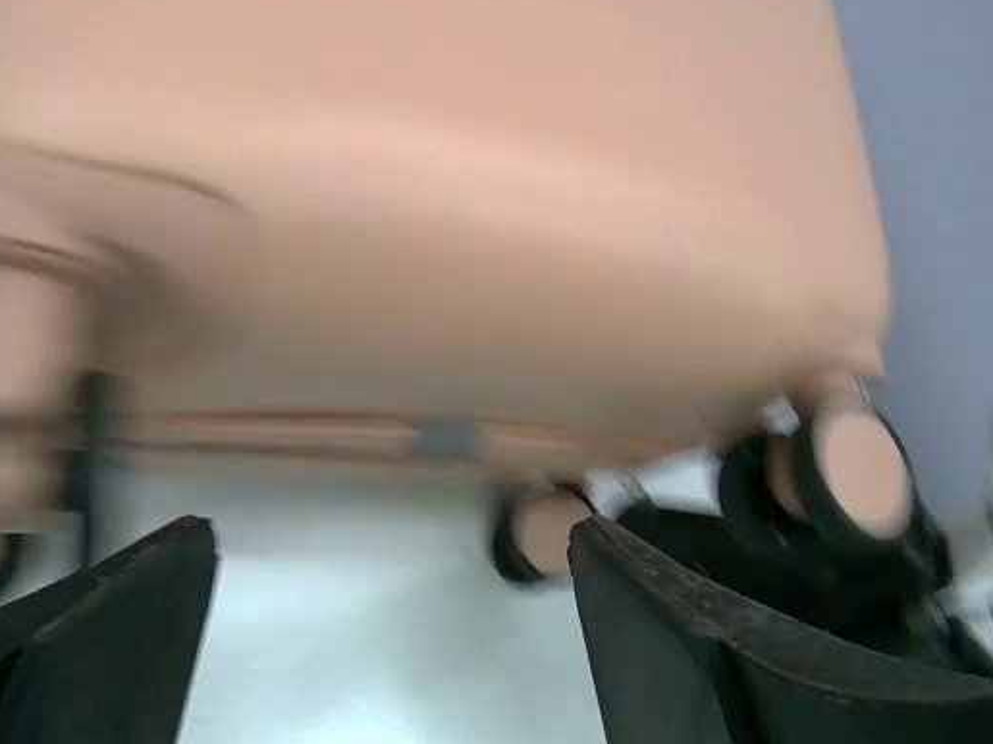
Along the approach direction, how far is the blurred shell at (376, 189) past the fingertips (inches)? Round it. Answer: 3 in more.
